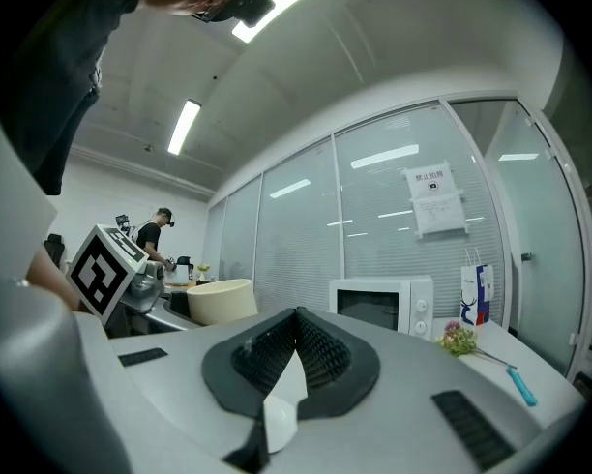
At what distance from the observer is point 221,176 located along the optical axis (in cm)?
321.4

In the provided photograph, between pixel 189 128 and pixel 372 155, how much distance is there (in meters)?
2.35

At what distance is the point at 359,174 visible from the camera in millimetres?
1067

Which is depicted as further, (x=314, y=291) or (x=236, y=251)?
(x=236, y=251)

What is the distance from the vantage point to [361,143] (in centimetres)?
108.8

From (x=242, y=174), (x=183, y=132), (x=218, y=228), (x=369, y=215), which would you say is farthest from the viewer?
(x=218, y=228)

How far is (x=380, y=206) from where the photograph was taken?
3.046 ft

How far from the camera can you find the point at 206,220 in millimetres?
3389

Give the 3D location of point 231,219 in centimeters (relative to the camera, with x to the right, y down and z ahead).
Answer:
(-108.8, -30.3, 235.3)

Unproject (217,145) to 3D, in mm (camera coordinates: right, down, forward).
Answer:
(-1743, -2025, 2706)

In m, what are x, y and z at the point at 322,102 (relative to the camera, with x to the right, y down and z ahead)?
(0.342, -1.739, 1.476)

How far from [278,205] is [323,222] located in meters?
0.65

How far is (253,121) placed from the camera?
2230 mm

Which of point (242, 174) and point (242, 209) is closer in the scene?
point (242, 209)

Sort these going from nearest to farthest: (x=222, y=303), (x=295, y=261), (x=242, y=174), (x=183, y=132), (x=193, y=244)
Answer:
(x=222, y=303)
(x=295, y=261)
(x=183, y=132)
(x=242, y=174)
(x=193, y=244)

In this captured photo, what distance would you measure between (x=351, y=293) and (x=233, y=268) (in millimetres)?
1870

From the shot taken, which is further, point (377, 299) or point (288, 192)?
point (288, 192)

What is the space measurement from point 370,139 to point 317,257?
110.8 centimetres

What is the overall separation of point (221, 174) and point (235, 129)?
1235mm

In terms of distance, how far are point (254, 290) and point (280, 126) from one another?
2.39m

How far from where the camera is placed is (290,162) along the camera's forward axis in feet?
5.36

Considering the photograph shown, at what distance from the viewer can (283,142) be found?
1.80 meters

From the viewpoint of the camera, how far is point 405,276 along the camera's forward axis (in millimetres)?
759
